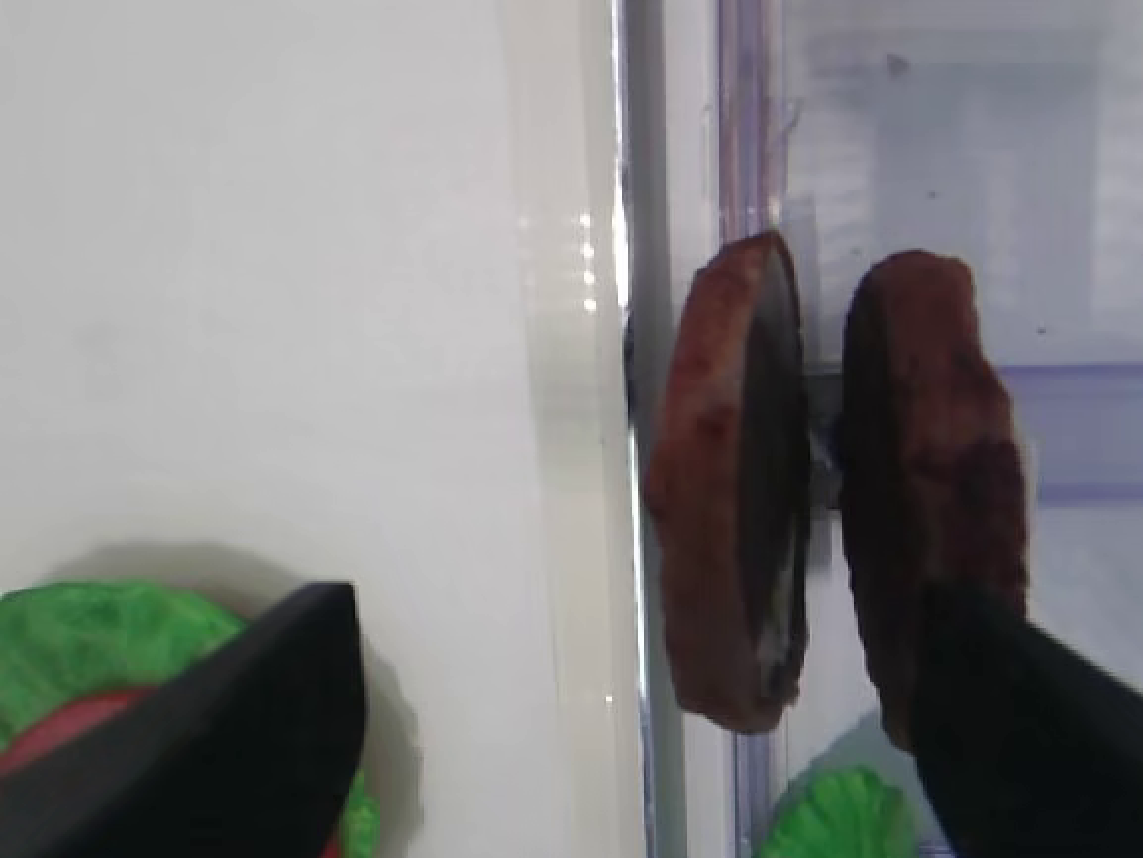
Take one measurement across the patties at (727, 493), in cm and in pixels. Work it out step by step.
True size ≈ 8.3 cm
Endpoints: (727, 246), (727, 730)
Size in pixels = 730 − 246 = 484 px
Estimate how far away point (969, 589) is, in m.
0.116
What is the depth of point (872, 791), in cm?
22.5
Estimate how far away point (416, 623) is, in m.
0.250
